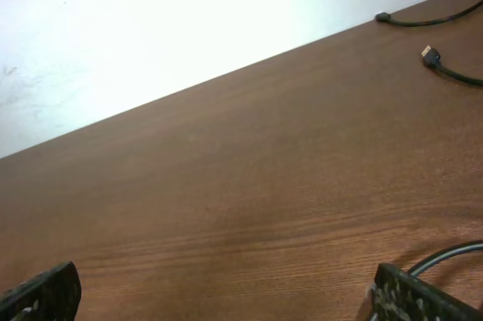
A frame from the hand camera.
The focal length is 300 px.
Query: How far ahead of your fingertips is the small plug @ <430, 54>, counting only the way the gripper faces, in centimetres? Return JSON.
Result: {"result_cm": 31.8}
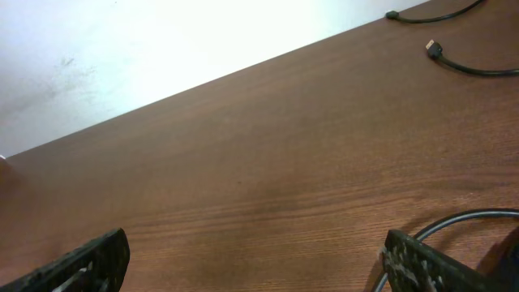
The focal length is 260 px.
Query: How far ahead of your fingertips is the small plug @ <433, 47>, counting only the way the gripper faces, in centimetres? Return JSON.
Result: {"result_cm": 32.1}
